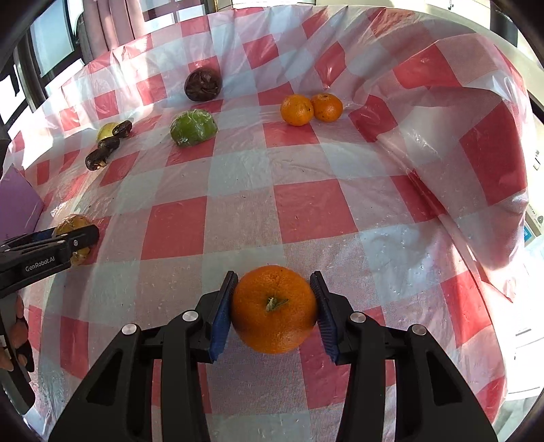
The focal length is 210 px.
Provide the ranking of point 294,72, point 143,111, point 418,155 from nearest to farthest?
point 418,155, point 294,72, point 143,111

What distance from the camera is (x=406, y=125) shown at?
0.159m

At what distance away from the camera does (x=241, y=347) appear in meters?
0.108

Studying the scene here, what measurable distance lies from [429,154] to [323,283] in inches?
5.82

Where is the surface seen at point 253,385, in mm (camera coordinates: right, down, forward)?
(-11, 92, 95)

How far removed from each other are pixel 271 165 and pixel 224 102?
7.29 inches

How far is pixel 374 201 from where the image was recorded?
160mm

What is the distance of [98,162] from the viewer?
212 mm

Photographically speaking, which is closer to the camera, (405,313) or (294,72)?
(405,313)

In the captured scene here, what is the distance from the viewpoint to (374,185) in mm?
170

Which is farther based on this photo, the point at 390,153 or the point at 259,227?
the point at 390,153

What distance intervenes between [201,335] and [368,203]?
152 millimetres

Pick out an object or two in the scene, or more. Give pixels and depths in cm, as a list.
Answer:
- dark wrinkled fruit [203, 83]: 26.0 cm
- wrapped green fruit [193, 127]: 20.7 cm

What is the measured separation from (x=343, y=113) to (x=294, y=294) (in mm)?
244

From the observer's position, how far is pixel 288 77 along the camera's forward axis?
272 millimetres

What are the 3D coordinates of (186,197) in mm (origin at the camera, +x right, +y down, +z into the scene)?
(-77, -25, 175)

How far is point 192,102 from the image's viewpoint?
0.302 m

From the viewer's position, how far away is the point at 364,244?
5.51 inches
